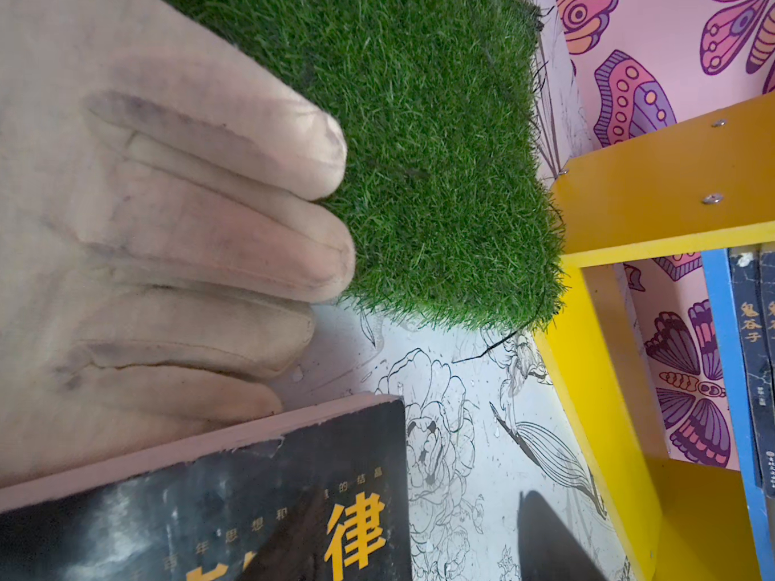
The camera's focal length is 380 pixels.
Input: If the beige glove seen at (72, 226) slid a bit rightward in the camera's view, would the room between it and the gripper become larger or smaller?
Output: Smaller
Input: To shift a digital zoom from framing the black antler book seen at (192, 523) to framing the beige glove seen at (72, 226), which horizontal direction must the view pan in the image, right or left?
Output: Left
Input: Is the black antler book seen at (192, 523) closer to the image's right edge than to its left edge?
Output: No
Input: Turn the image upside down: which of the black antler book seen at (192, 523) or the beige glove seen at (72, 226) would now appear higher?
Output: The black antler book
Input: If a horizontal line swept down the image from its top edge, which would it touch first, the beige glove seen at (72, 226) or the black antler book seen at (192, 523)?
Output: The beige glove
